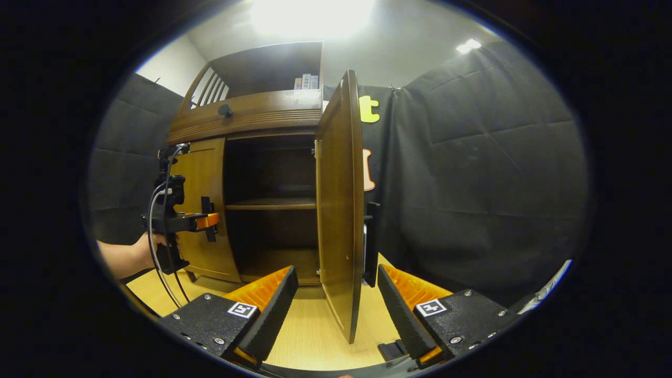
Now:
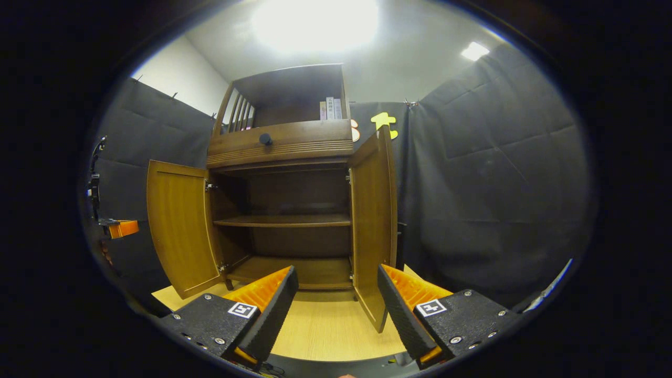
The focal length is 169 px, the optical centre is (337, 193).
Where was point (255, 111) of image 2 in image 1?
[229, 90]
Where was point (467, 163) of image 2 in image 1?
[454, 149]
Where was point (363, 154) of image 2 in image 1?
[327, 116]
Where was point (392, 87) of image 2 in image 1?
[378, 72]
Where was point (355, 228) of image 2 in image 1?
[319, 211]
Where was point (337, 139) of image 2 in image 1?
[304, 108]
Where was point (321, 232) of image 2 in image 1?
[289, 219]
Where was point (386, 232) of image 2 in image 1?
[348, 213]
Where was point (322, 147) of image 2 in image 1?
[285, 118]
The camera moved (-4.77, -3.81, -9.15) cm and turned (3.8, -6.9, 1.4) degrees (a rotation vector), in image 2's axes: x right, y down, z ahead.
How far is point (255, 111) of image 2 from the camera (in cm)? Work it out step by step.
Match in image 1: (229, 90)
Lens distortion: too large to triangulate
Estimated depth: about 93.6 cm
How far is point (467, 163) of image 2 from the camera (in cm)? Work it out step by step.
Match in image 1: (454, 149)
Lens distortion: too large to triangulate
Estimated depth: about 67.4 cm
